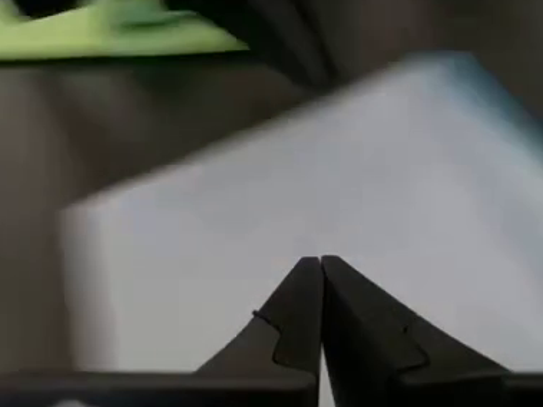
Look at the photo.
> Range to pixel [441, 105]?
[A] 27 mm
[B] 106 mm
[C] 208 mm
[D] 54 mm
C
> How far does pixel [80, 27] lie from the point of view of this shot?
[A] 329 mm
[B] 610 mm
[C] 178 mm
A
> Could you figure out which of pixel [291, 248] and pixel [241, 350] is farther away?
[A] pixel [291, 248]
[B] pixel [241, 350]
A
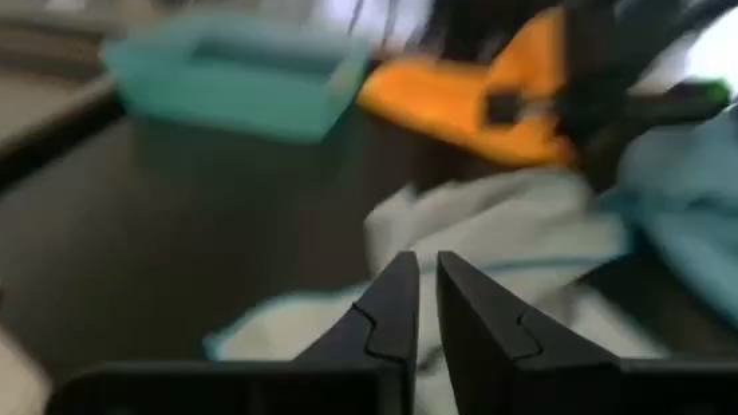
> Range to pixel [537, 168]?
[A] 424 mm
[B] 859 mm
A
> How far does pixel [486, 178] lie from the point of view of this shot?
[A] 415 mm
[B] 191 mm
A
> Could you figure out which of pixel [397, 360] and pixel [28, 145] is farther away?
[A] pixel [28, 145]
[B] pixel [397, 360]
A
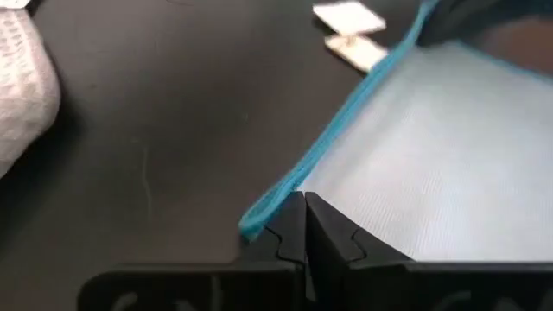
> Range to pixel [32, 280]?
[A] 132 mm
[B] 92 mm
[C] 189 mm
B
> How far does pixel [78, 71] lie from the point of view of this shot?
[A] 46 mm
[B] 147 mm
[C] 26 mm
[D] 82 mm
B
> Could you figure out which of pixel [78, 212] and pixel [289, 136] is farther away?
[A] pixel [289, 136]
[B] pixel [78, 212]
A
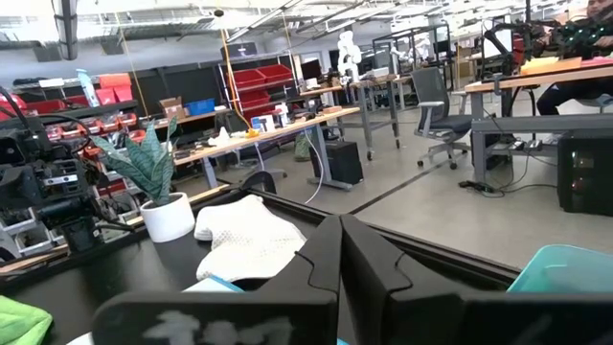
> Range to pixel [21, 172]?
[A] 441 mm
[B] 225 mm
A
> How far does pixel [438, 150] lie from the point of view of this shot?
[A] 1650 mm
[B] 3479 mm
B
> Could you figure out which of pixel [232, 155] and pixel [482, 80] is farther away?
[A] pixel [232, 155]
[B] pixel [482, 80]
A
